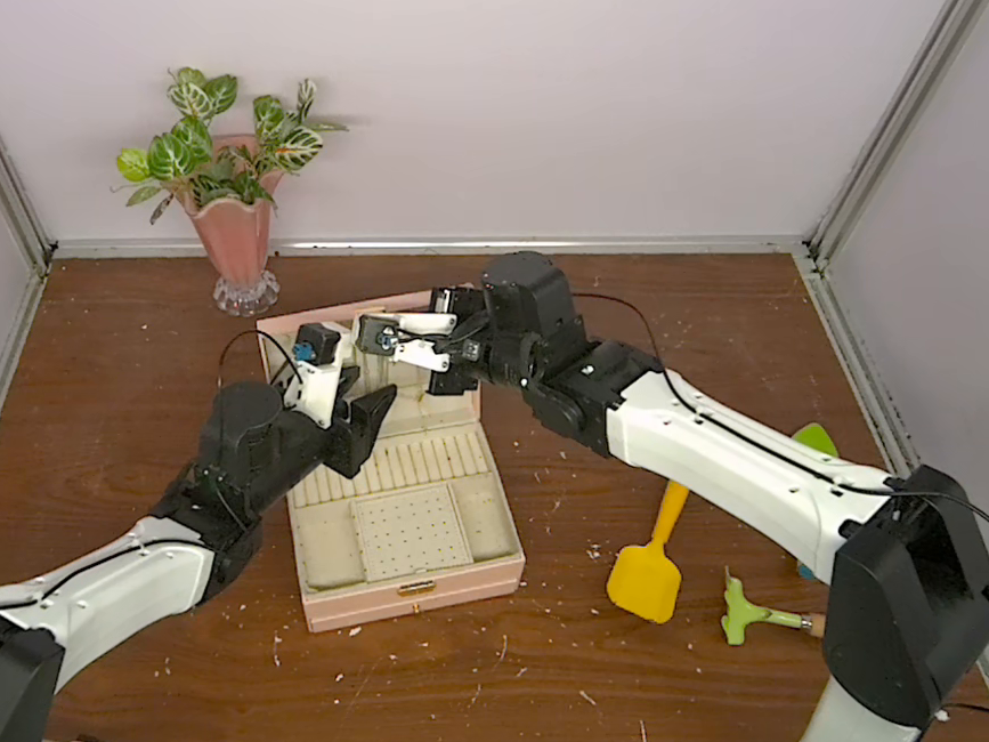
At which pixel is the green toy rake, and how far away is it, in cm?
(734, 627), 86.5 cm
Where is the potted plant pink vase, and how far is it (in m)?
(227, 184), 1.034 m
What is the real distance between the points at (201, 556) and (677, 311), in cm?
80.0
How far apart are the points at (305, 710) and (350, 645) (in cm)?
7.8
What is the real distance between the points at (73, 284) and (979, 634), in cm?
111.0
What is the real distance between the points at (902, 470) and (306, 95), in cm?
86.7
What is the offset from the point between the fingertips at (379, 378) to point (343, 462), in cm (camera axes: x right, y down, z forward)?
-3.3, 7.4, -7.1
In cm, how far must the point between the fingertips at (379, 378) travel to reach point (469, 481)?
16.8
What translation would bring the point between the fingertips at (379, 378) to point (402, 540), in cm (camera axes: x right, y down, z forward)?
2.4, 17.0, 2.0
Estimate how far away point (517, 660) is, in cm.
86.0
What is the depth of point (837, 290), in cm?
124.6
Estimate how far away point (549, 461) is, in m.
1.002
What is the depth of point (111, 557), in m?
0.557
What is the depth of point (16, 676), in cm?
43.9
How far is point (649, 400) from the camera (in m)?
0.595
